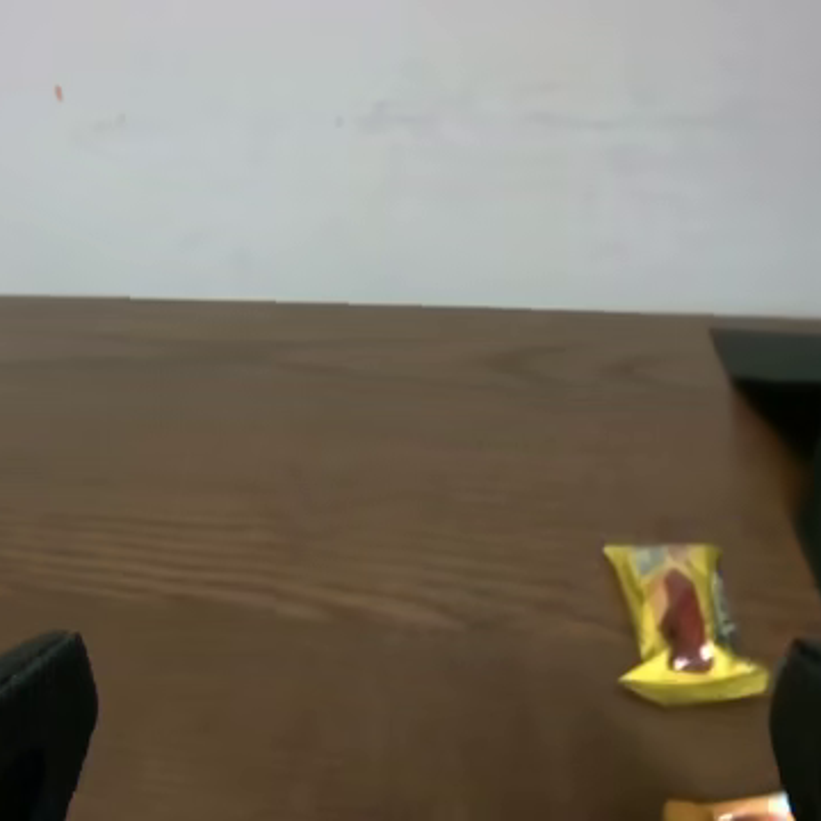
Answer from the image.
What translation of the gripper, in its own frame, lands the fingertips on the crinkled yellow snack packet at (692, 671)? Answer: right 9.8 centimeters; down 13.4 centimeters; forward 13.2 centimeters
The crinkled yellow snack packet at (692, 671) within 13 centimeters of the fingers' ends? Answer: no
